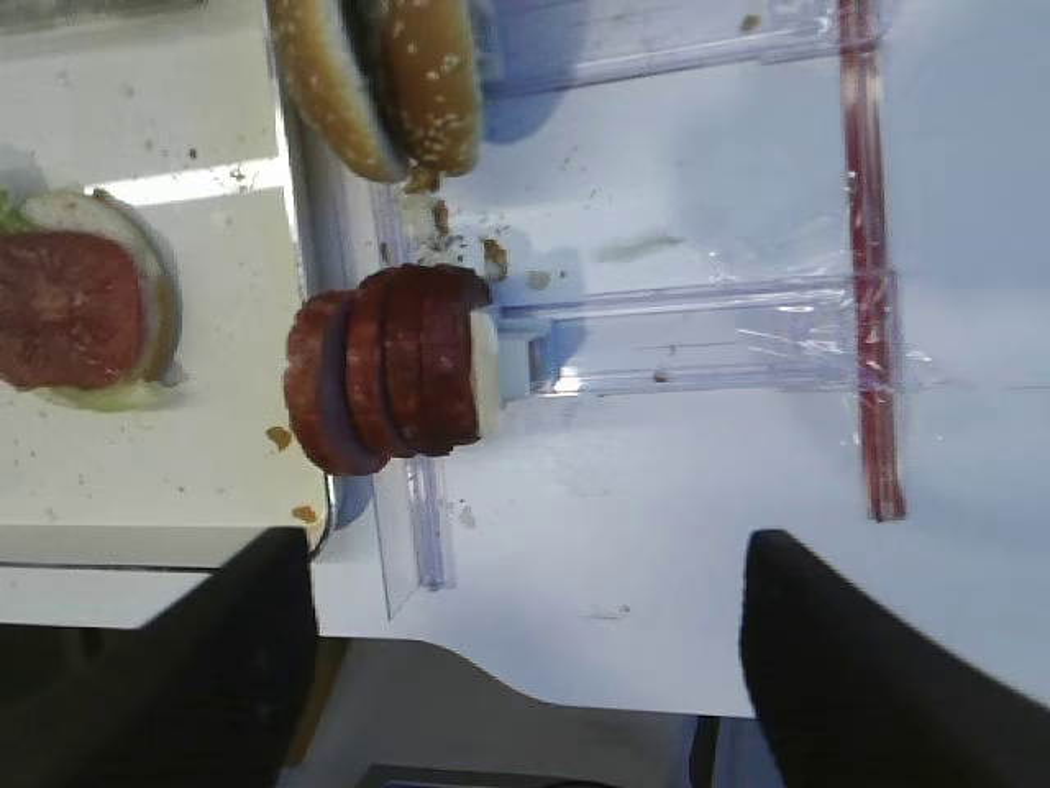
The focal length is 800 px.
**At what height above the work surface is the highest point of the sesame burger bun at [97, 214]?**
1.7 cm

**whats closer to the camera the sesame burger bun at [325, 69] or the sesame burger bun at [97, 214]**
The sesame burger bun at [325, 69]

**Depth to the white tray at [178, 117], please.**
31.5 cm

